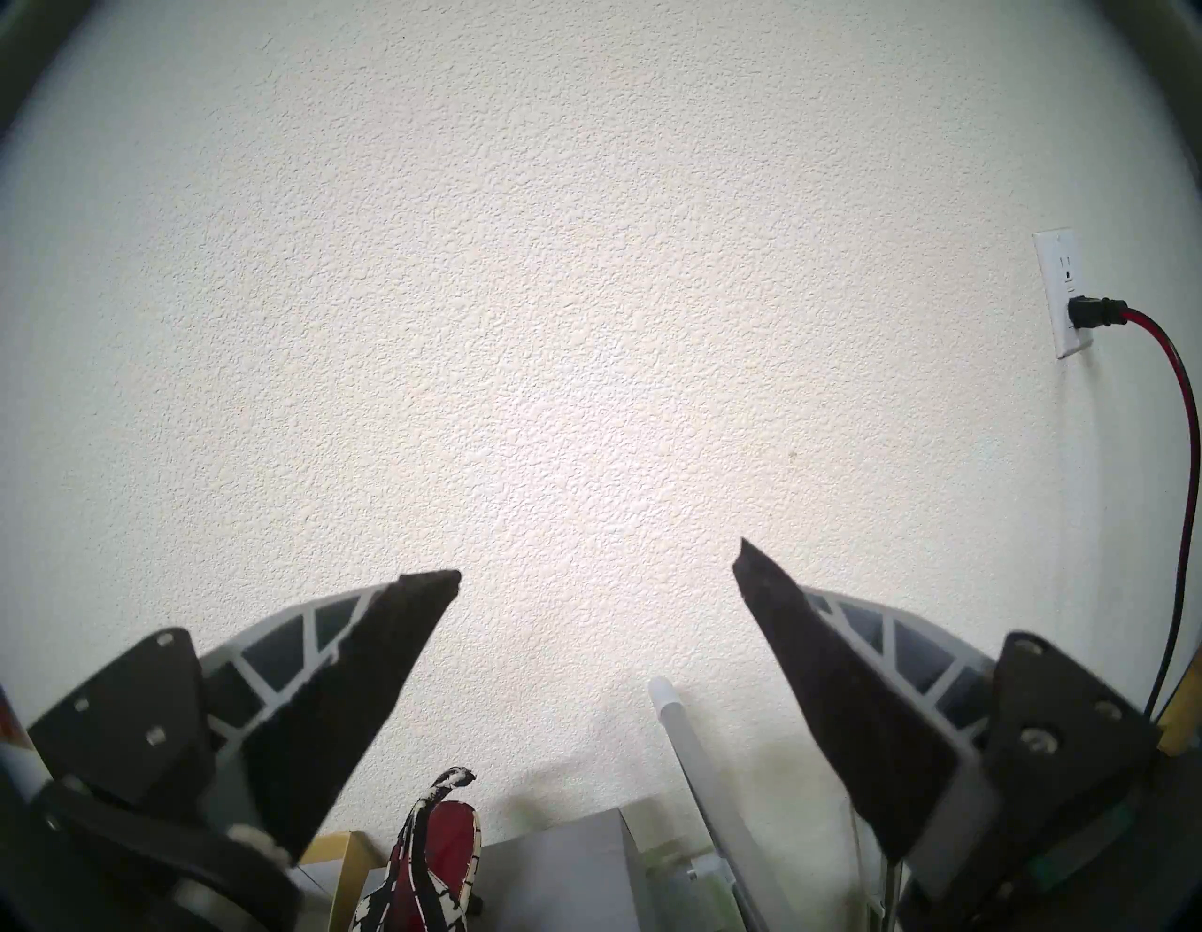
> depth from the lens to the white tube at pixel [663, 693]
24.9 cm
